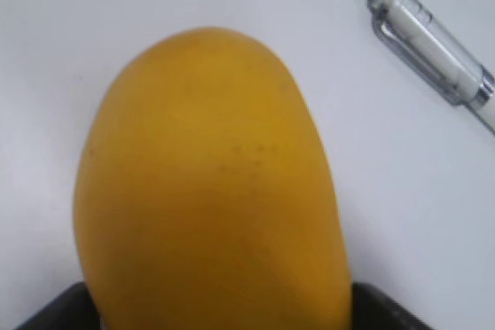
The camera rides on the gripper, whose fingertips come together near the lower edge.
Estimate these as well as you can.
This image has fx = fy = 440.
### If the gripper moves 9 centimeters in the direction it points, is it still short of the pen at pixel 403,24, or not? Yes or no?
no

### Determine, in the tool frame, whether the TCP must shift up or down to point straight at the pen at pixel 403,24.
It's up.

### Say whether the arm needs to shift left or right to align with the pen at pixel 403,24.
Right for the pen at pixel 403,24.

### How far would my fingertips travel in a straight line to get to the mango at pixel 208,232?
Estimated at 4.1 centimeters.

